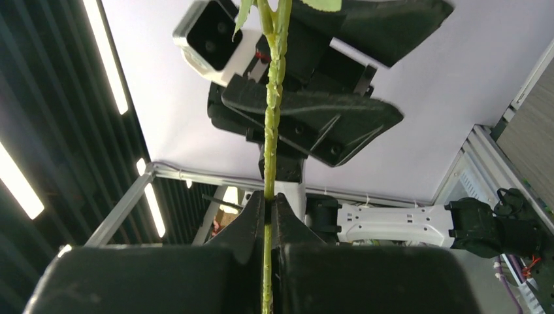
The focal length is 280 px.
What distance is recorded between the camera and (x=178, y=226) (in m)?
3.726

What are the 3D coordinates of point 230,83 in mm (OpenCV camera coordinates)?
(-31, -55, 200)

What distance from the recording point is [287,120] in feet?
0.663

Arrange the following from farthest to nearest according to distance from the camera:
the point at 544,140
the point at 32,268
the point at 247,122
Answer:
the point at 32,268 → the point at 544,140 → the point at 247,122

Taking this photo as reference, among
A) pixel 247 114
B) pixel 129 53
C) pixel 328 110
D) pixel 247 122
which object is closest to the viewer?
pixel 328 110

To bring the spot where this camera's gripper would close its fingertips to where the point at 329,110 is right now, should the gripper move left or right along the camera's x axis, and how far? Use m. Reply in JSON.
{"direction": "right", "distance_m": 0.035}

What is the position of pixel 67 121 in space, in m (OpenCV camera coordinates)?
(-1.351, -0.257, 1.835)

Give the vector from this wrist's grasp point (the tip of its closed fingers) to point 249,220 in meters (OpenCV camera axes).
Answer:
(-0.005, 0.003, -0.051)

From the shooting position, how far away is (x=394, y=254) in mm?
33

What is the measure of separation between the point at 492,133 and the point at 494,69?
0.487ft

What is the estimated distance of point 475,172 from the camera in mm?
670

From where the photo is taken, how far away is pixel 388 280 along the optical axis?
0.031m

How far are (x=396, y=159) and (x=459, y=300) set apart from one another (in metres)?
0.830

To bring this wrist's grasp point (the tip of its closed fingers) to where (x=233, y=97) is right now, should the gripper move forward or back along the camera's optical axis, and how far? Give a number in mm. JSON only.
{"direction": "forward", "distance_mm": 47}

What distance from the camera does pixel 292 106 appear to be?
0.580 ft

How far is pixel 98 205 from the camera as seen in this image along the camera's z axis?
224.8 centimetres

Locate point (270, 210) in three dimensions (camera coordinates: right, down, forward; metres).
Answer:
(-0.001, 0.020, 0.114)

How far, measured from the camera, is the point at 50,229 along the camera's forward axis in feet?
6.097

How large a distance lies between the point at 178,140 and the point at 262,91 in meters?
0.713

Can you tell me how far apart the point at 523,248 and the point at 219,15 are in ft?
1.891

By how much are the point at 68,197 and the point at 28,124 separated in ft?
1.922

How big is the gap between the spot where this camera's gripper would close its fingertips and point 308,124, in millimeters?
69

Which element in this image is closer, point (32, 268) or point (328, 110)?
point (328, 110)

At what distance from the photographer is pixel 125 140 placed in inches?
94.97

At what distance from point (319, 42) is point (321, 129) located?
0.243ft

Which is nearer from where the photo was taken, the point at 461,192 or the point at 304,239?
the point at 304,239

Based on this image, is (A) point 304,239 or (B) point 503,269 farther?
(B) point 503,269
